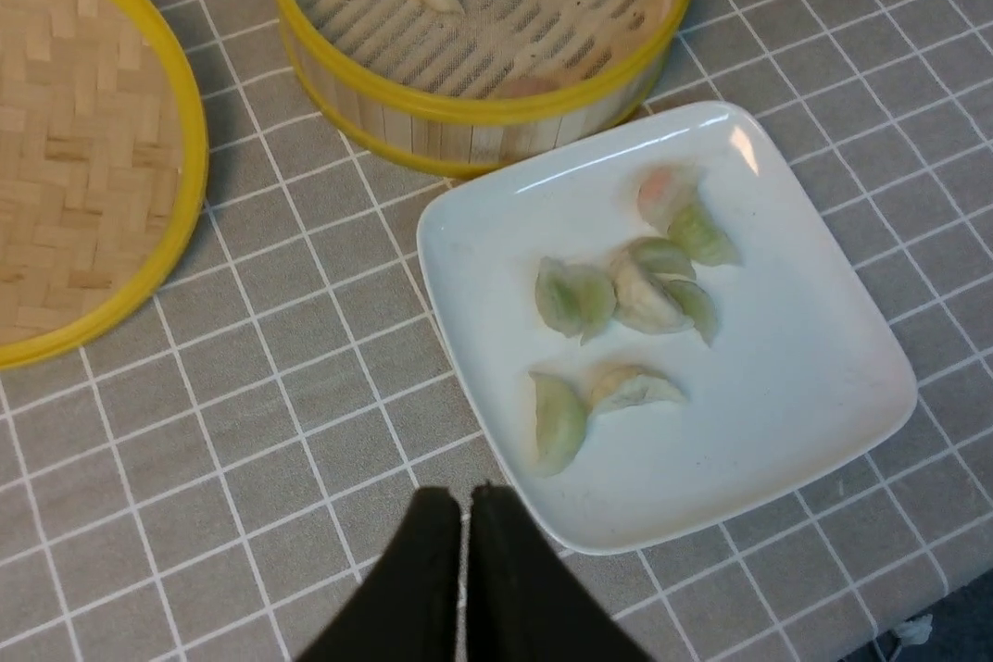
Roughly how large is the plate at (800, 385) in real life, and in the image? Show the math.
True span ≈ 23.3 cm
Edge pixels: (574, 143), (749, 508)
Apparent span = √((749 − 574)² + (508 − 143)²) = 405 px
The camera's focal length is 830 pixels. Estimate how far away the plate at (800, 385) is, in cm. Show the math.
Depth = focal length × true span / apparent span = 830 × 23.3 / 405 = 47.8 cm
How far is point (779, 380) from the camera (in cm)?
47.5
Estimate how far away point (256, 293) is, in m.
0.492
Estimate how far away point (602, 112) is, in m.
0.496
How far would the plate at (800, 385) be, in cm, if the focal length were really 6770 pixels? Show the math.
Depth = focal length × true span / apparent span = 6770 × 23.3 / 405 = 389.5 cm
